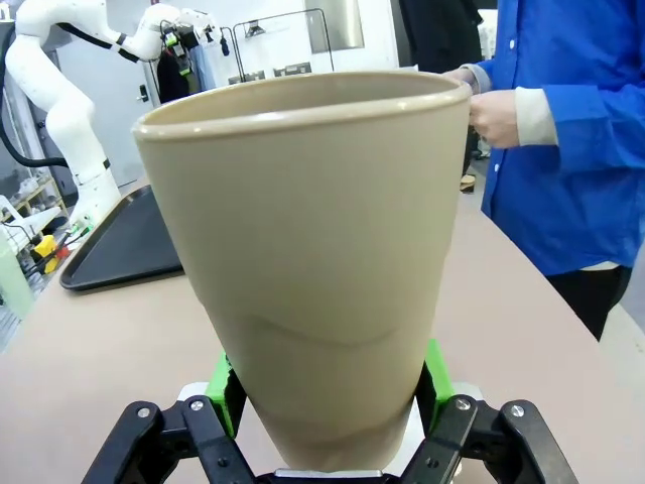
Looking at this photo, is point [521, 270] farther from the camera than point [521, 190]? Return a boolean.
false
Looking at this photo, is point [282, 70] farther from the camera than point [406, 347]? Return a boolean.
true
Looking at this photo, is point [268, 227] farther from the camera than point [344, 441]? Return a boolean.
false
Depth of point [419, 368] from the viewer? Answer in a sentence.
The z-distance from the camera to point [419, 368] is 0.107m.
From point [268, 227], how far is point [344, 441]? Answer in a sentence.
Measured point to point, point [268, 227] and point [344, 441] are 0.083m apart.
